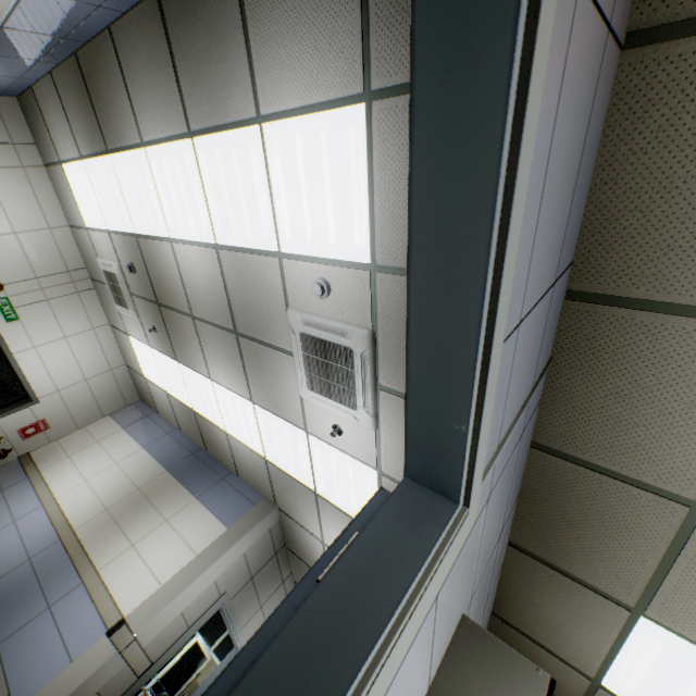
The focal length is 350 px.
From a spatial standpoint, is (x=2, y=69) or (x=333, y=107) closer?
(x=333, y=107)

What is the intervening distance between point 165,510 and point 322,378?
416 centimetres

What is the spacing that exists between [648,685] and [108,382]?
30.4 feet

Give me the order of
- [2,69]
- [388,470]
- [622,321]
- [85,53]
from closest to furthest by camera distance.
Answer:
[622,321] < [388,470] < [85,53] < [2,69]

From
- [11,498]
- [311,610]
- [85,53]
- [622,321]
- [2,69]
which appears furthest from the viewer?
[11,498]

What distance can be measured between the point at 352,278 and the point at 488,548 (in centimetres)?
193

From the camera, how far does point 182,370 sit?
575cm

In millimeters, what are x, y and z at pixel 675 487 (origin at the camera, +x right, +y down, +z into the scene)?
(1703, 726, 1808)

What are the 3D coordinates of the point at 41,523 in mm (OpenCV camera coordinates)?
(-4804, 2756, 5461)

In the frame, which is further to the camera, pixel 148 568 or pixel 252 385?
pixel 148 568

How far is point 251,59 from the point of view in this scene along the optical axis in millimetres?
2447

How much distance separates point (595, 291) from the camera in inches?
66.7

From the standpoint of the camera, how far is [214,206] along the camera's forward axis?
3.38m

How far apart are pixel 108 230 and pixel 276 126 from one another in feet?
14.2

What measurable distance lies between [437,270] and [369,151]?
1.68 m

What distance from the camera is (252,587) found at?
5.51 metres

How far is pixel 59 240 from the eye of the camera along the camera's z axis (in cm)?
650

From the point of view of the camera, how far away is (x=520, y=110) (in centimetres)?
64

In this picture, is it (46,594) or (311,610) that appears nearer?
(311,610)

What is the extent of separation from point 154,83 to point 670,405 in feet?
15.0

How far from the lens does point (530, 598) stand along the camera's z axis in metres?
2.78

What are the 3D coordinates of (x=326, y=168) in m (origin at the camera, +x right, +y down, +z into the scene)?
(-0.15, -1.24, 2.39)

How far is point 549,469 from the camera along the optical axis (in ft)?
7.29
